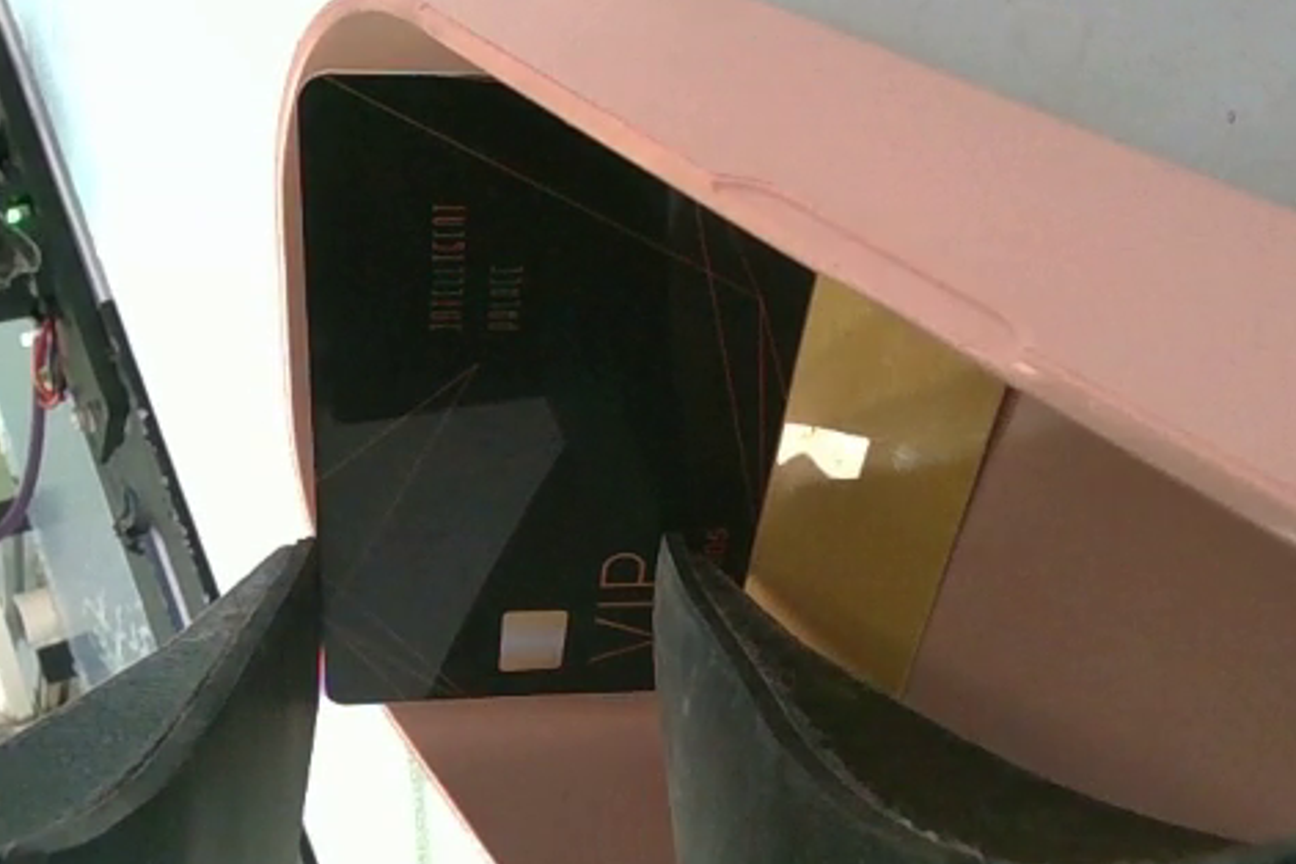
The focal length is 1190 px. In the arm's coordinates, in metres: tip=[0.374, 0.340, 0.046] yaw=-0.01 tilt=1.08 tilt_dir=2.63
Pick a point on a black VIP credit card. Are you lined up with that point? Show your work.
Black VIP credit card: pixel (554, 320)
Spot straight below the gripper: (490, 566)
Error right in the picture ≈ 0.005 m
Error up in the picture ≈ 0.033 m
Picture right, in the arm's axes = (cos(yaw), sin(yaw)) = (cos(-0.01), sin(-0.01)) = (1.000, -0.010)
Picture up, in the arm's axes = (-sin(yaw), cos(yaw)) = (0.010, 1.000)
Move = error right × picture right + error up × picture up = 0.005 × (1.000, -0.010) + 0.033 × (0.010, 1.000) = (0.005, 0.033) m
New position = tip + move = (0.374, 0.340) + (0.005, 0.033) = (0.379, 0.373) m
Length of the move = √(0.005² + 0.033²) = 0.033 m
Lined up (within 0.02 m)? 0.033 ≥ 0.02, so no
